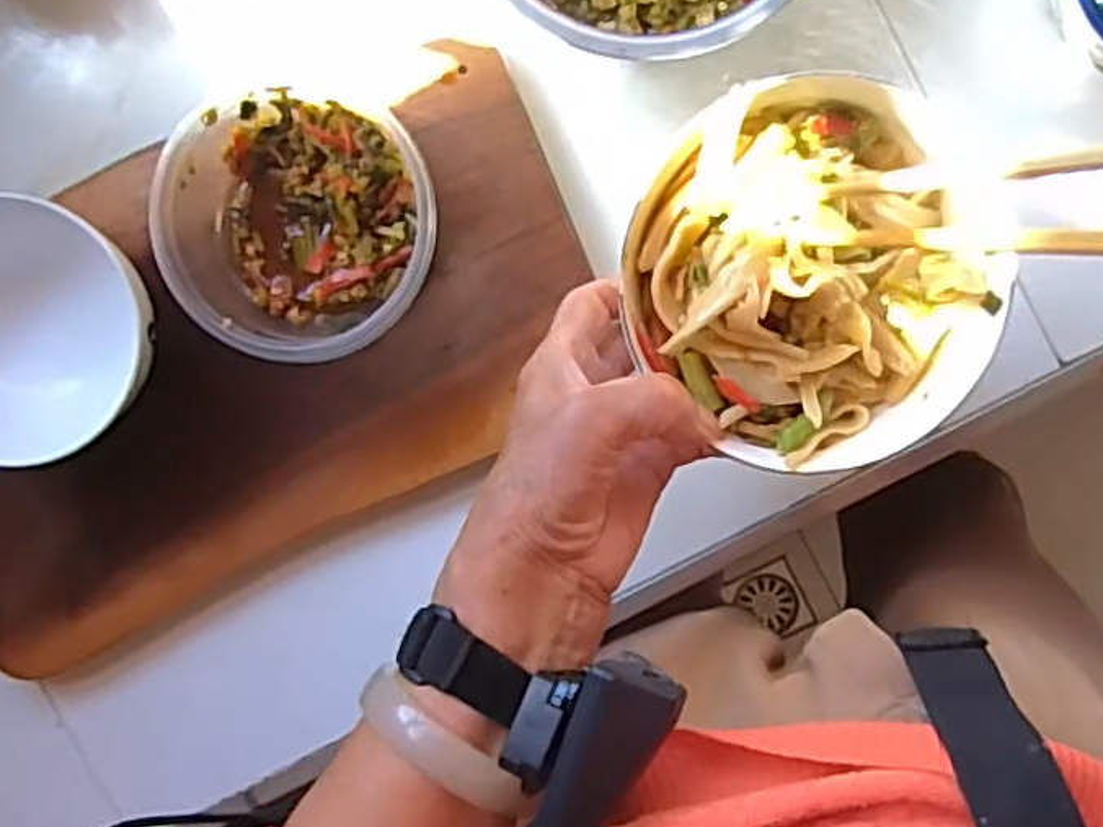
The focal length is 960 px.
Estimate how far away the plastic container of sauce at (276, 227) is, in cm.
48.3
